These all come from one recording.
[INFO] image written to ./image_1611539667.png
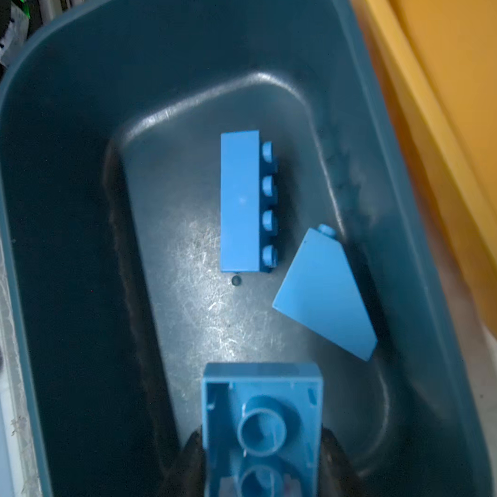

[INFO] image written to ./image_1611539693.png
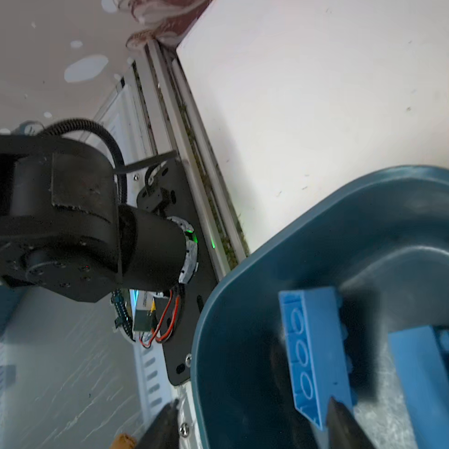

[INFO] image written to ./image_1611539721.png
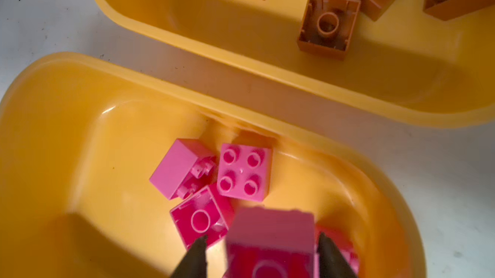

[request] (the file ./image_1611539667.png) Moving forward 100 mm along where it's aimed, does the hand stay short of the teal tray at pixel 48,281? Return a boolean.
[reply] False
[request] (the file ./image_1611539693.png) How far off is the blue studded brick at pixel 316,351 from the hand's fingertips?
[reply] About 72 mm.
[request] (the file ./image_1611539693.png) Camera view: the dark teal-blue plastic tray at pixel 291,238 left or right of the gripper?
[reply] I'd say right.
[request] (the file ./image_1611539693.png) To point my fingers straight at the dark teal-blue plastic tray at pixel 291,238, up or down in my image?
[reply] Up, in the camera frame.
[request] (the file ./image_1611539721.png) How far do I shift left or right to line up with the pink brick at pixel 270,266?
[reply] Close to 2 mm to the right.
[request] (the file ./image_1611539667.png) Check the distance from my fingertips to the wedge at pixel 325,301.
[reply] My estimate: 64 mm.
